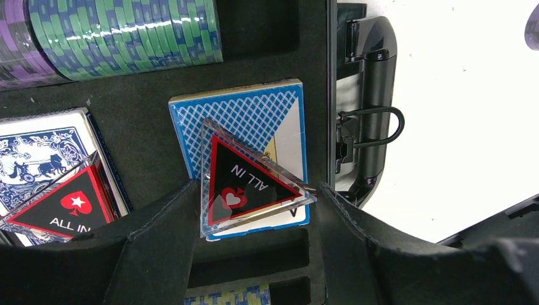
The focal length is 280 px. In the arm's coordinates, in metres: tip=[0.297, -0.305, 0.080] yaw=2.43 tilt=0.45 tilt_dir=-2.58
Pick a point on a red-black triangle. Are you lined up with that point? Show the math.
Red-black triangle: at (248, 190)
Spot straight below the gripper: (258, 187)
Offset right in the picture ≈ -0.006 m
Offset up in the picture ≈ 0.000 m
Picture right, in the arm's axes = (cos(yaw), sin(yaw)) = (cos(2.43), sin(2.43)) = (-0.757, 0.653)
Picture up, in the arm's axes = (-sin(yaw), cos(yaw)) = (-0.653, -0.757)
Move = offset right × picture right + offset up × picture up = -0.006 × (-0.757, 0.653) + 0.000 × (-0.653, -0.757) = (0.005, -0.004) m
Goal = tip + move = (0.297, -0.305) + (0.005, -0.004) = (0.302, -0.309) m
Distance to move = √(0.005² + (-0.004)²) = 0.006 m
Lined up (within 0.02 m)? 0.006 < 0.02, so yes
